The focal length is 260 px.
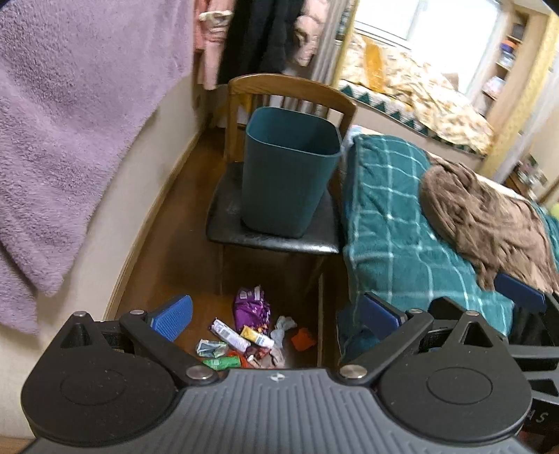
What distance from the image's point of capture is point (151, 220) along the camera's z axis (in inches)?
48.12

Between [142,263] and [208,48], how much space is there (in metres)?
1.125

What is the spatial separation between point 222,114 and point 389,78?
1286mm

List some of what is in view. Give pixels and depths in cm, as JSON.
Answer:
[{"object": "chair", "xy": [276, 241], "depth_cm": 75.9}, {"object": "purple foil bag", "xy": [251, 309], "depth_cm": 102.1}]

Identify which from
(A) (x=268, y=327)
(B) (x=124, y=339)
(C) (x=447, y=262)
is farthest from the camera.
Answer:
(A) (x=268, y=327)

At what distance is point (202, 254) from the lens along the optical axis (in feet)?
3.906

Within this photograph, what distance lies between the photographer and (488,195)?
895 millimetres

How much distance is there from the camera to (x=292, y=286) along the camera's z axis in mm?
1175

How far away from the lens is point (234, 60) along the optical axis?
3.583ft

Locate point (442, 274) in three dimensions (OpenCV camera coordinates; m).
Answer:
(0.443, 0.114, 0.592)

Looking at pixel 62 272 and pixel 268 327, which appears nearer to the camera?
pixel 62 272

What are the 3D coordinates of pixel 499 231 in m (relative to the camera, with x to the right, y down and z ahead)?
(0.944, -0.005, 0.812)

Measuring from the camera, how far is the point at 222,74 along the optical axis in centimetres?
119.7

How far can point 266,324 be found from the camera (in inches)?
40.66

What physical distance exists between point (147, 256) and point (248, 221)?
2.205 feet

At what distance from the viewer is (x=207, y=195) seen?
4.633 feet

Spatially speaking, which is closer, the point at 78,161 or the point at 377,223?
the point at 78,161

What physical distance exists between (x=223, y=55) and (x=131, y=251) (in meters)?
1.087
